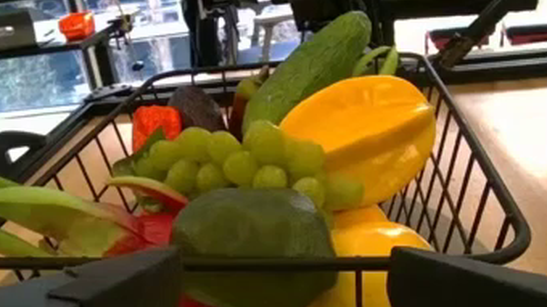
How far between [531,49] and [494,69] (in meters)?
0.107

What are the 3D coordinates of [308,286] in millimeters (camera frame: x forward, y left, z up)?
(195, -13, -50)

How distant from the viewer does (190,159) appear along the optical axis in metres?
0.286

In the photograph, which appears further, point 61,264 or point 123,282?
point 61,264

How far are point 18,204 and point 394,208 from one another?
33.1 centimetres

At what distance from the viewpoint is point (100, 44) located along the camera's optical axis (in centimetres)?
211.2

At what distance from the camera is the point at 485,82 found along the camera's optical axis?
75.9 cm

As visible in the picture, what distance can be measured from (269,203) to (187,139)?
0.341 feet

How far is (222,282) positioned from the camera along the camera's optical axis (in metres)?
0.197

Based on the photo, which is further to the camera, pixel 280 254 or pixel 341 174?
pixel 341 174

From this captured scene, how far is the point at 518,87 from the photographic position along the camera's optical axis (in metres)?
0.729

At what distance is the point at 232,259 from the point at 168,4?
3.515 metres

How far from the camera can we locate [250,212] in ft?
0.652

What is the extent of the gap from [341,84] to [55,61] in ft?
11.354

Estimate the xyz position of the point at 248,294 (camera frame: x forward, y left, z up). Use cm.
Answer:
(19.6, 1.0, -5.4)

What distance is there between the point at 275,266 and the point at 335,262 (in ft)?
0.069

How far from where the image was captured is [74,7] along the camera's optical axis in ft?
11.457

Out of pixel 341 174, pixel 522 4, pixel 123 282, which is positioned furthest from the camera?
pixel 522 4

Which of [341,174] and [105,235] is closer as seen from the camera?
[105,235]

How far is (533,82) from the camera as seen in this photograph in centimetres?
73.8

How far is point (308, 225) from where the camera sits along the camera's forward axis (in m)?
0.197

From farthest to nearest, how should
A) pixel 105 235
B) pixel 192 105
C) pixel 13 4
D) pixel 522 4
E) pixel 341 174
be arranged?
pixel 13 4 → pixel 522 4 → pixel 192 105 → pixel 341 174 → pixel 105 235

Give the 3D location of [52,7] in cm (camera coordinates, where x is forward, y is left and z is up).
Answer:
(349.1, 150.3, 99.2)
